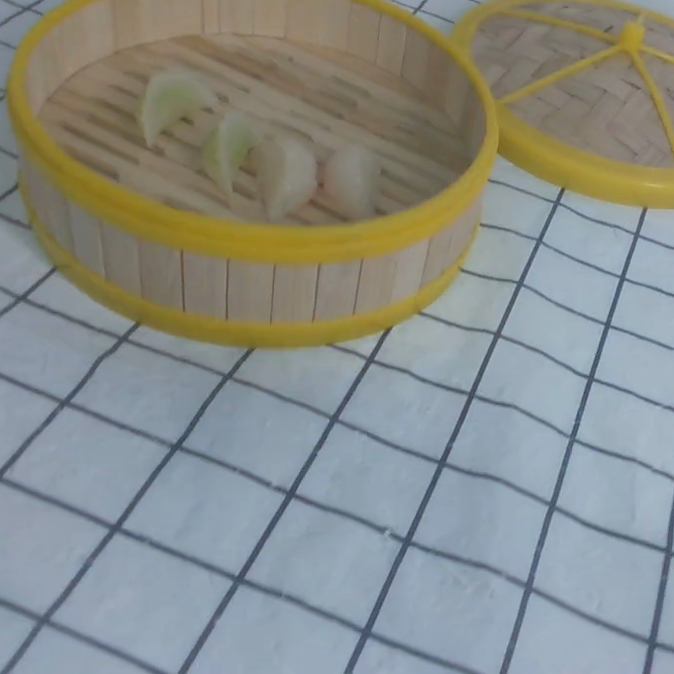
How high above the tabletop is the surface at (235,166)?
Approx. 37mm.
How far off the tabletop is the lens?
Approx. 297mm.
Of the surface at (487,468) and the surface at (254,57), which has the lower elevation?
The surface at (487,468).
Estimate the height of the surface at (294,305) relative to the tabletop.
Approx. 25mm.
